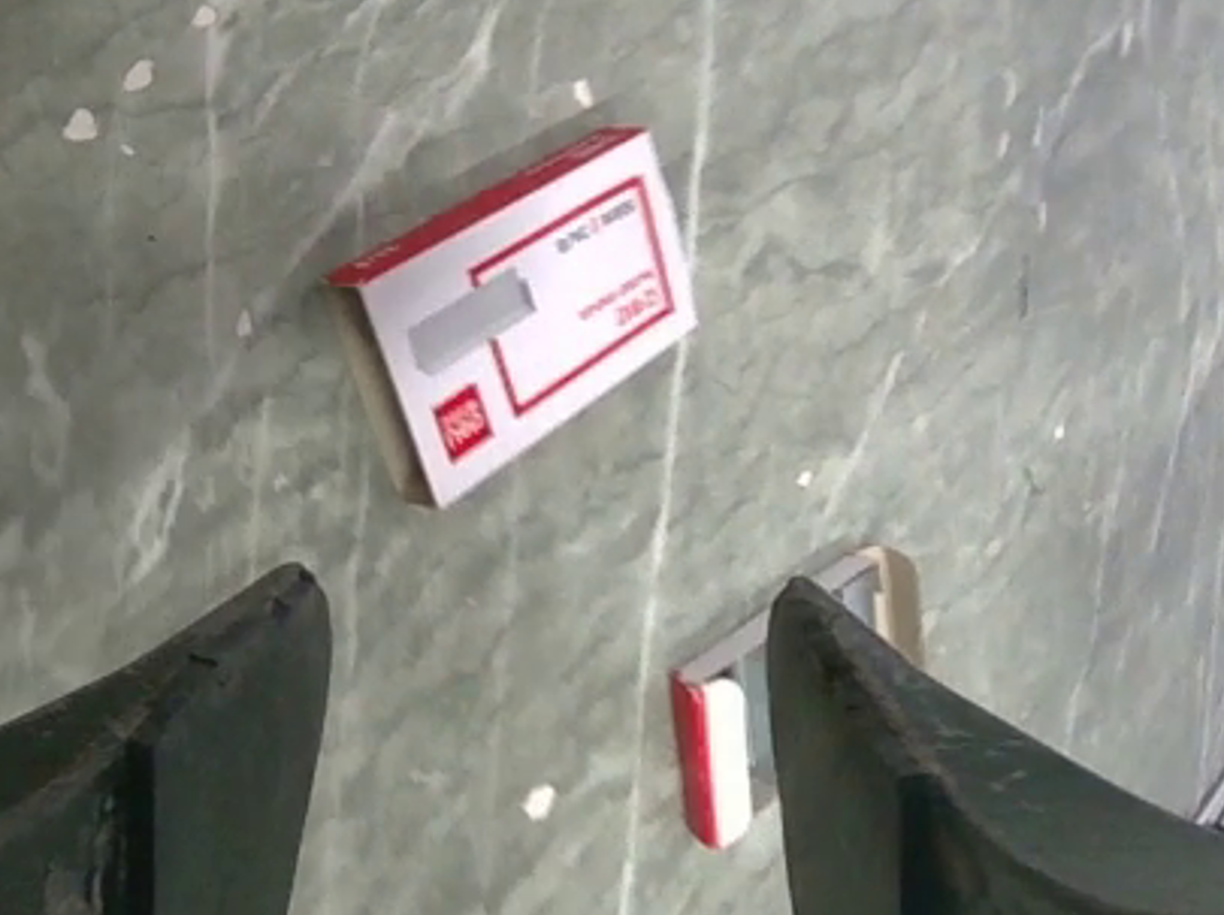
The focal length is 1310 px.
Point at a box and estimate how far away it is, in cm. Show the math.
Location: (515, 312)
Edge pixels: (464, 199), (575, 410)
Span in the image = sqrt((575 - 464)**2 + (410 - 199)**2) = 238 px
Physical span ~ 4.1 cm
Distance = focal length * physical span / span in the image = 1310 * 4.1 / 238 = 22.6 cm
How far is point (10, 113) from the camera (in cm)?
16.2
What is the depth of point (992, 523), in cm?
37.0
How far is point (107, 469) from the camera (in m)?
0.176
